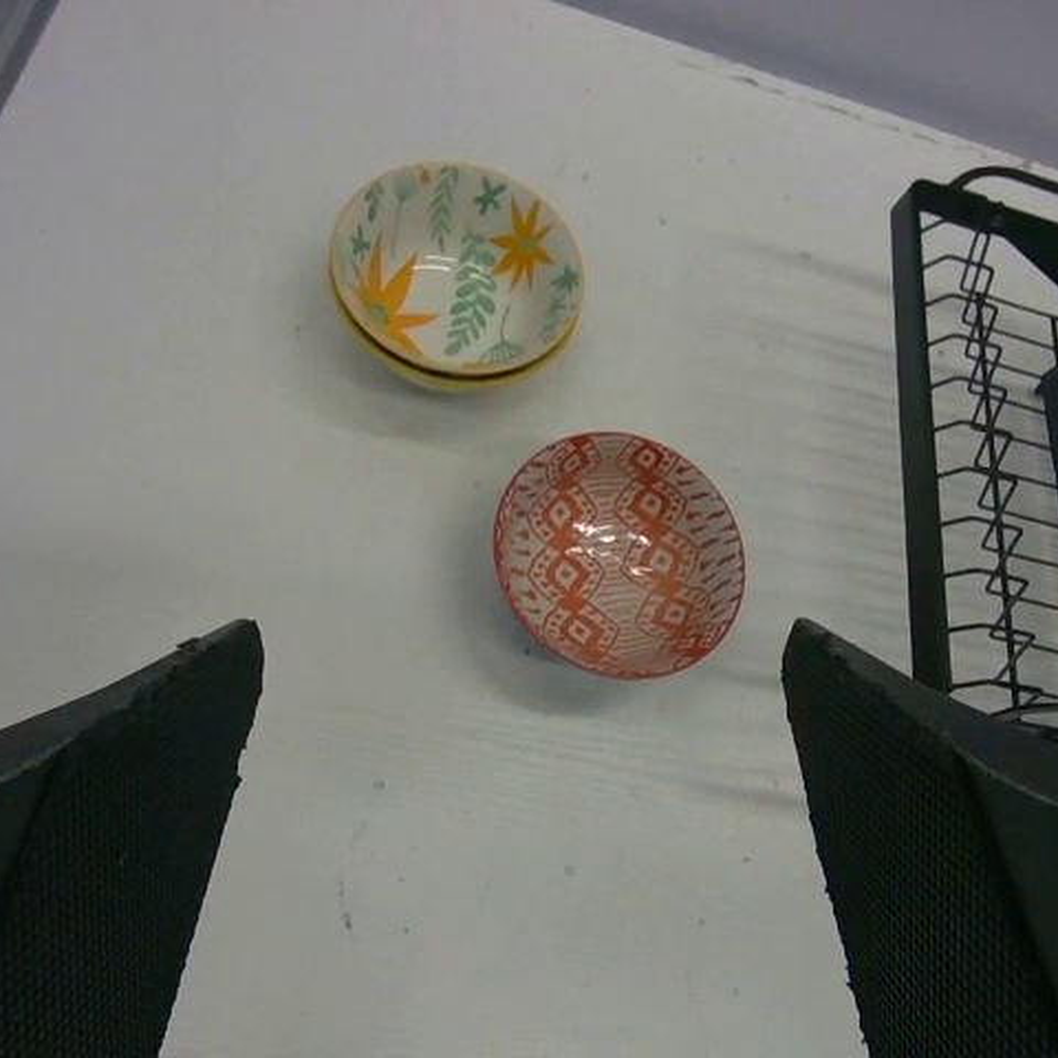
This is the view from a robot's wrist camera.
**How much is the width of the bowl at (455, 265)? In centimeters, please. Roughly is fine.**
12 cm.

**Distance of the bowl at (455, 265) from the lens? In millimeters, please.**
457 mm.

